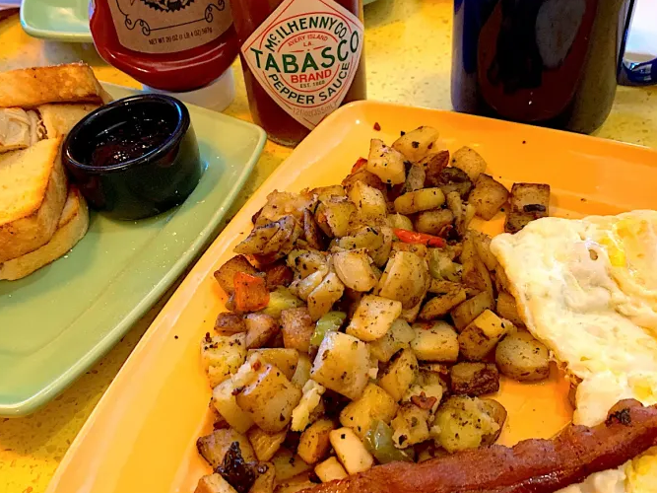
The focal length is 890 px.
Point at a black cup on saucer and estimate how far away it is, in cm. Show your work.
Pixel: (134, 156)
Edge pixels: (67, 171), (196, 142)
Span in pixels = √((196 − 67)² + (171 − 142)²) = 132 px
Actual span ≈ 5.9 cm
Depth = focal length × actual span ÷ span in pixels = 890 × 5.9 ÷ 132 = 39.8 cm
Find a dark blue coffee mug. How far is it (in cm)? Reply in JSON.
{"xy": [562, 13], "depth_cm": 36.7}
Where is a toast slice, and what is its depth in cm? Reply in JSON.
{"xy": [18, 89], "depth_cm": 41.9}
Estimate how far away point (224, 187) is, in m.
0.404
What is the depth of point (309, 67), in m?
0.404
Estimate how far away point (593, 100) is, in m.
0.397
